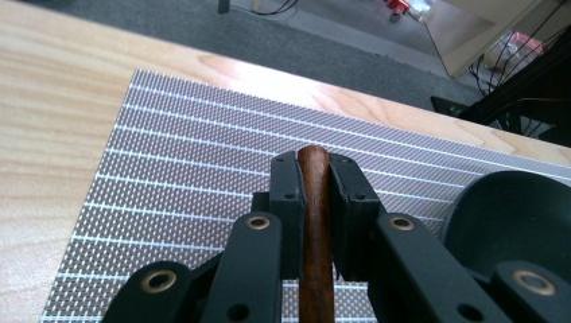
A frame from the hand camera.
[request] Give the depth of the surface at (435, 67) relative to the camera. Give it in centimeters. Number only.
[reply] 169.0
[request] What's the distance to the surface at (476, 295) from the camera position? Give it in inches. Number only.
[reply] 2.0
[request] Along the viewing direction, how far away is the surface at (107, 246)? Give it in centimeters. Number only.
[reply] 10.7
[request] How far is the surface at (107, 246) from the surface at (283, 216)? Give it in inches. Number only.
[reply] 2.9
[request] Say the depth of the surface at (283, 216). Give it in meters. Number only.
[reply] 0.075
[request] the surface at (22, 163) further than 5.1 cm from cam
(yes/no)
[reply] yes
